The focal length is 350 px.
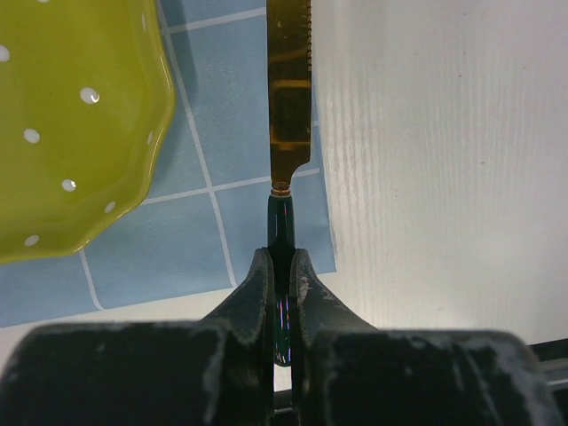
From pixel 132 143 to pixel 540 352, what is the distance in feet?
0.597

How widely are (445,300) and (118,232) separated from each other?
218 millimetres

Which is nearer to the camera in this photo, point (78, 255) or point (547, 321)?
point (78, 255)

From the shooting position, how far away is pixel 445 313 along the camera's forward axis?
9.65 inches

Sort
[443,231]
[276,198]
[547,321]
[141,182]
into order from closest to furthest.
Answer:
[276,198] → [141,182] → [443,231] → [547,321]

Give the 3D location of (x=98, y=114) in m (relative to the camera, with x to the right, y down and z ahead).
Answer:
(-0.094, -0.048, 0.169)

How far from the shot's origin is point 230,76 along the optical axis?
174 mm

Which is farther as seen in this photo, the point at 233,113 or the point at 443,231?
the point at 443,231

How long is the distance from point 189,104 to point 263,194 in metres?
0.062

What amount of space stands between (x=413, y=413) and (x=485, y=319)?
265mm

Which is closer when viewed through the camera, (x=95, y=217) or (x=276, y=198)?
(x=276, y=198)

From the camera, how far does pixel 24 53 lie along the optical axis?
156mm

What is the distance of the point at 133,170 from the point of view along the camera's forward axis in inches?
6.95

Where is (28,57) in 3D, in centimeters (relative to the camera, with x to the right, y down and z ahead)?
(-11.9, -7.1, 15.7)

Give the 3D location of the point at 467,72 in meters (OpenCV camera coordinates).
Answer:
(0.094, -0.074, 0.181)

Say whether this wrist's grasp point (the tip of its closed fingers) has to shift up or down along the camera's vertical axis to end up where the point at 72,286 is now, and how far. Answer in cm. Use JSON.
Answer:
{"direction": "down", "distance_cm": 2.6}

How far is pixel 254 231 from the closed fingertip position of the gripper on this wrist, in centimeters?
6.2

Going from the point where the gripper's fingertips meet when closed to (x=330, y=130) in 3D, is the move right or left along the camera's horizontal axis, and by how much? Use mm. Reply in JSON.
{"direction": "right", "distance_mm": 25}

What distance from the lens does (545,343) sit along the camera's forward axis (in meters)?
0.264

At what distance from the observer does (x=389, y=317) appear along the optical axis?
24.3 cm

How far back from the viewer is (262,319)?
0.079 meters

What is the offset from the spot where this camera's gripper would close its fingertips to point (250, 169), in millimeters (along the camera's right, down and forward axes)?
(-19, -43, 44)

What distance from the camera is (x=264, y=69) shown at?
0.570ft

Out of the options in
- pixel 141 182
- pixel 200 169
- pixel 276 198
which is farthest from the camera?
pixel 200 169

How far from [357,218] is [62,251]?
0.165 meters

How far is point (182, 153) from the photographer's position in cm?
18.8

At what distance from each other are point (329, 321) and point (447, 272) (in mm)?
183
